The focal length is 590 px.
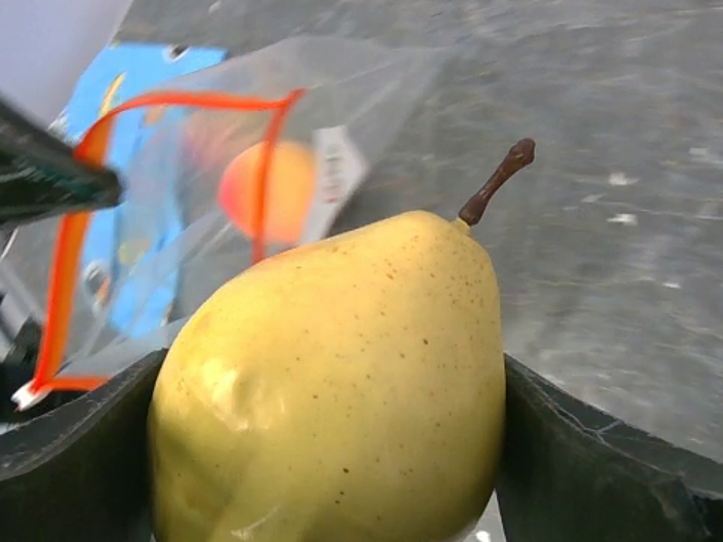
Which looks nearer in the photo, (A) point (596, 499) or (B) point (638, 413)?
(A) point (596, 499)

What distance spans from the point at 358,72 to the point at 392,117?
0.056 metres

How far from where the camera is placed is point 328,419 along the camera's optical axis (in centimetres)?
9.2

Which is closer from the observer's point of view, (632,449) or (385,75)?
(632,449)

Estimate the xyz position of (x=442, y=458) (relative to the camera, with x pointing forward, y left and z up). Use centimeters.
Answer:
(9.8, -1.3, -3.2)

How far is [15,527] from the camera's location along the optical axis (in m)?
0.066

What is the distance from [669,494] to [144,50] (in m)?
0.682

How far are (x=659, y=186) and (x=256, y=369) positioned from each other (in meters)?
0.312

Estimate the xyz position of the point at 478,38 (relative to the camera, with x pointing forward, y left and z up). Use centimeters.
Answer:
(42.1, -8.2, 16.4)

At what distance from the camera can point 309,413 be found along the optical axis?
0.303ft

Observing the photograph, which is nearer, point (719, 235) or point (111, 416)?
point (111, 416)

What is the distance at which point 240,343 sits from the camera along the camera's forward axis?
9.8 cm

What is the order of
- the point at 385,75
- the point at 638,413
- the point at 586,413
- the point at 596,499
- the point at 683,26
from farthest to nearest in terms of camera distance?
1. the point at 385,75
2. the point at 683,26
3. the point at 638,413
4. the point at 586,413
5. the point at 596,499

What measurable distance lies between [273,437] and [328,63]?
441 millimetres

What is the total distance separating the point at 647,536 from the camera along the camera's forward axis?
68 millimetres

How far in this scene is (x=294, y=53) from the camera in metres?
0.505

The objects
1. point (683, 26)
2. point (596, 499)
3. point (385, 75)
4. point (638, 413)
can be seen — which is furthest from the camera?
point (385, 75)

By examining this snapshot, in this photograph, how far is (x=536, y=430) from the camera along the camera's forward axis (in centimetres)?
10.3

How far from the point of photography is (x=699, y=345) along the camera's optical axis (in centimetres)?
31.0

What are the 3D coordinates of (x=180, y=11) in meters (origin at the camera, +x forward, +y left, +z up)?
(0.615, 0.192, 0.274)

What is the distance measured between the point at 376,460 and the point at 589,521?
0.105 feet

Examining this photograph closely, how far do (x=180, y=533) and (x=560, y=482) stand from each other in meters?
0.065

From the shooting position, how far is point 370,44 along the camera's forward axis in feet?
1.543
